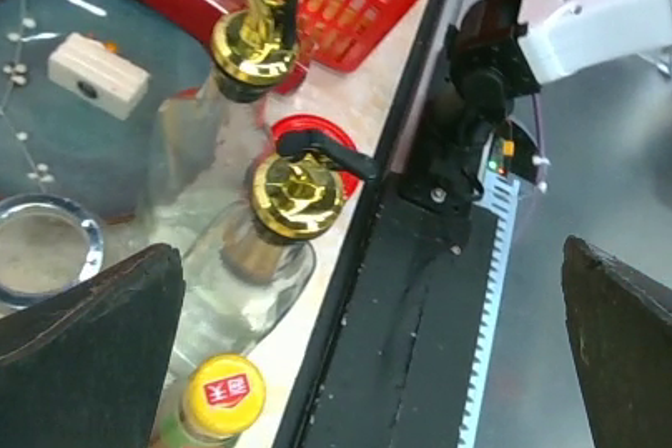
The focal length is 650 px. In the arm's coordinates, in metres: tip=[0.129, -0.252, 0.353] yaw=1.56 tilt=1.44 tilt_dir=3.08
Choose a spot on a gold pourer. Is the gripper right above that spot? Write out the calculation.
Gold pourer: at (253, 39)
Going straight down, the gripper lands at: (244, 400)
Offset right in the picture ≈ -0.025 m
Offset up in the picture ≈ 0.119 m
Picture right, in the arm's axes = (cos(yaw), sin(yaw)) = (cos(1.56), sin(1.56)) = (0.011, 1.000)
Picture up, in the arm's axes = (-sin(yaw), cos(yaw)) = (-1.000, 0.011)
Move = offset right × picture right + offset up × picture up = -0.025 × (0.011, 1.000) + 0.119 × (-1.000, 0.011) = (-0.119, -0.024) m
Goal = tip + move = (0.129, -0.252) + (-0.119, -0.024) = (0.010, -0.276) m
Distance to move = √((-0.119)² + (-0.024)²) = 0.121 m
Lined up (within 0.02 m)? 0.121 ≥ 0.02, so no
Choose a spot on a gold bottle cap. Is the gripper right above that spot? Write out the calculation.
Gold bottle cap: at (298, 197)
Going straight down, the gripper lands at: (244, 400)
Offset right in the picture ≈ -0.002 m
Offset up in the picture ≈ 0.053 m
Picture right, in the arm's axes = (cos(yaw), sin(yaw)) = (cos(1.56), sin(1.56)) = (0.011, 1.000)
Picture up, in the arm's axes = (-sin(yaw), cos(yaw)) = (-1.000, 0.011)
Move = offset right × picture right + offset up × picture up = -0.002 × (0.011, 1.000) + 0.053 × (-1.000, 0.011) = (-0.053, -0.001) m
Goal = tip + move = (0.129, -0.252) + (-0.053, -0.001) = (0.076, -0.253) m
Distance to move = √((-0.053)² + (-0.001)²) = 0.053 m
Lined up (within 0.02 m)? 0.053 ≥ 0.02, so no
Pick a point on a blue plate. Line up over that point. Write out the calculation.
Blue plate: at (17, 135)
Going straight down, the gripper lands at: (244, 400)
Offset right in the picture ≈ -0.155 m
Offset up in the picture ≈ 0.209 m
Picture right, in the arm's axes = (cos(yaw), sin(yaw)) = (cos(1.56), sin(1.56)) = (0.011, 1.000)
Picture up, in the arm's axes = (-sin(yaw), cos(yaw)) = (-1.000, 0.011)
Move = offset right × picture right + offset up × picture up = -0.155 × (0.011, 1.000) + 0.209 × (-1.000, 0.011) = (-0.211, -0.153) m
Goal = tip + move = (0.129, -0.252) + (-0.211, -0.153) = (-0.082, -0.405) m
Distance to move = √((-0.211)² + (-0.153)²) = 0.261 m
Lined up already (within 0.02 m)? 0.261 ≥ 0.02, so no
